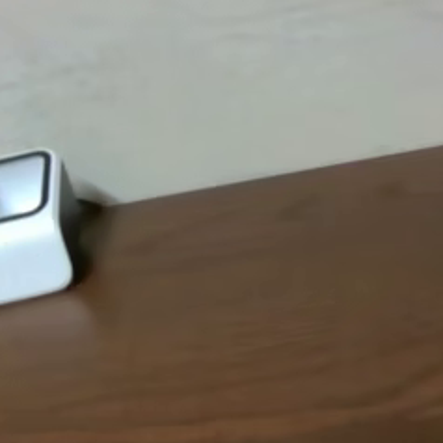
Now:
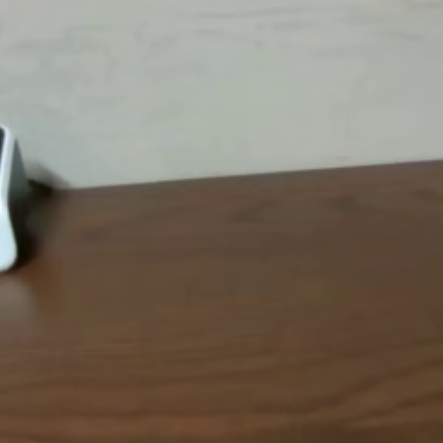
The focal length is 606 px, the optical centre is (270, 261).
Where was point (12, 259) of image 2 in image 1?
[68, 278]
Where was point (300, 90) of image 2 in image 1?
[334, 82]
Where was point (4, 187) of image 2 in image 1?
[55, 208]
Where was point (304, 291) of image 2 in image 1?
[355, 284]
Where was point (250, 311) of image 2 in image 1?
[303, 309]
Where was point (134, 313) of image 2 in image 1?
[190, 320]
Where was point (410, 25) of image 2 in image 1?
[441, 3]
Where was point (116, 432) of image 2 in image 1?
[181, 439]
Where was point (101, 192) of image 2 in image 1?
[148, 205]
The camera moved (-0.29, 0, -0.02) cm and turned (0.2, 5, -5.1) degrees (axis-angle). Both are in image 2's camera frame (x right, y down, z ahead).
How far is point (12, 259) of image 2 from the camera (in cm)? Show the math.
Match in image 1: (68, 278)
Lens distortion: small
Corrected for the turn = (68, 278) rotated by (-0.2, -5, 5.1) degrees = (7, 260)
Disparity in x = 7 - 12 = -5 px, too small to triangulate
Estimated depth ~ 47.5 cm
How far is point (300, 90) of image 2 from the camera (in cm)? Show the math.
Match in image 1: (334, 82)
Lens distortion: small
Corrected for the turn = (334, 82) rotated by (-0.2, -5, 5.1) degrees = (296, 89)
Disparity in x = 296 - 300 = -4 px, too small to triangulate
Estimated depth ~ 57.9 cm
